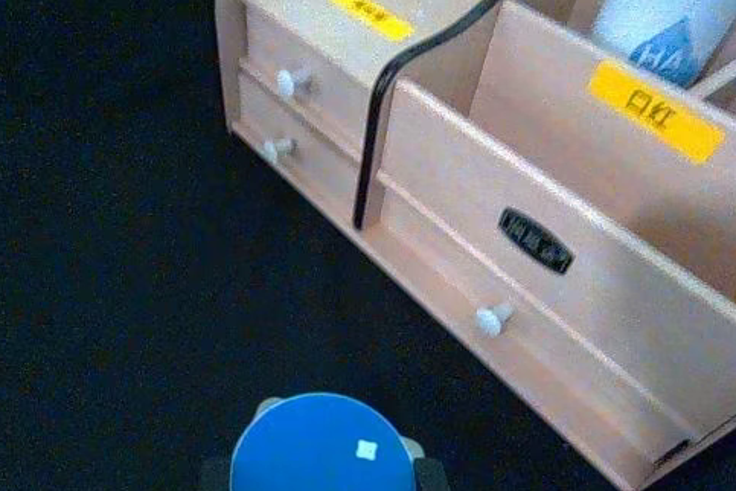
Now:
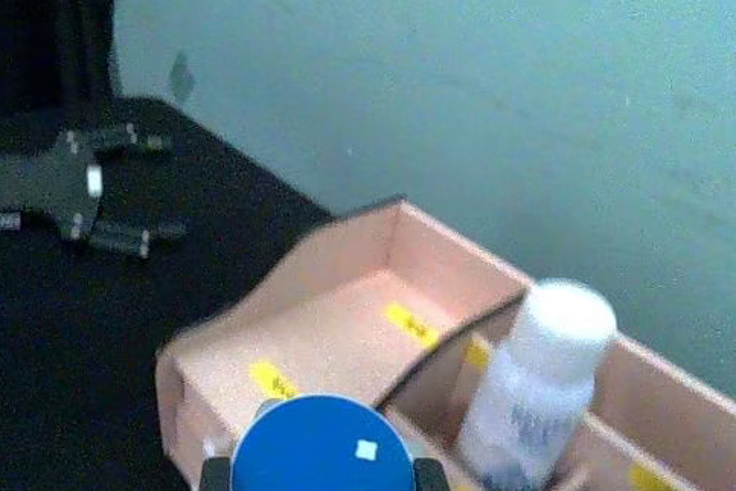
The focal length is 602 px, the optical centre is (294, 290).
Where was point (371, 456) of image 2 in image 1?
moved
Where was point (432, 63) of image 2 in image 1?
out of view
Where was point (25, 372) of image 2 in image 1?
[61, 66]
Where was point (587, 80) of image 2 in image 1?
out of view
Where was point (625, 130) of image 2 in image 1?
out of view
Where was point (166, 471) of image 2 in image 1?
[232, 147]
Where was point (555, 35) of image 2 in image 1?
out of view
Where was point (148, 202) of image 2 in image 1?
out of view
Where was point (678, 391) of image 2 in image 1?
out of view
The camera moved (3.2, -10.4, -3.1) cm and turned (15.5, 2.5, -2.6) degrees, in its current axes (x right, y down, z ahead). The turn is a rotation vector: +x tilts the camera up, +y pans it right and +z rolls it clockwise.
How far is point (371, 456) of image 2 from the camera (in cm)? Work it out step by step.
Match in image 1: it moved, so can't triangulate
Depth ≈ 15.7 cm
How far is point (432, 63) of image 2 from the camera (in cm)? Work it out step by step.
Match in image 1: out of view, so can't triangulate
Depth ≈ 49.2 cm
